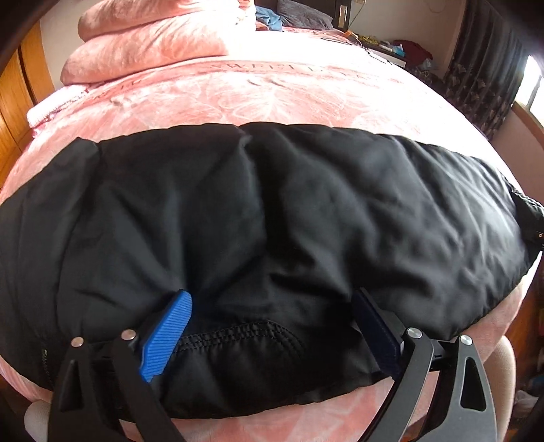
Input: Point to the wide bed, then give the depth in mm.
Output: [272, 91], 256 millimetres
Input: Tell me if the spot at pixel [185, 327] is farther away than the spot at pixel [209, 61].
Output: No
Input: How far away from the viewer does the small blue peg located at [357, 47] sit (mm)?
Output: No small blue peg in this image
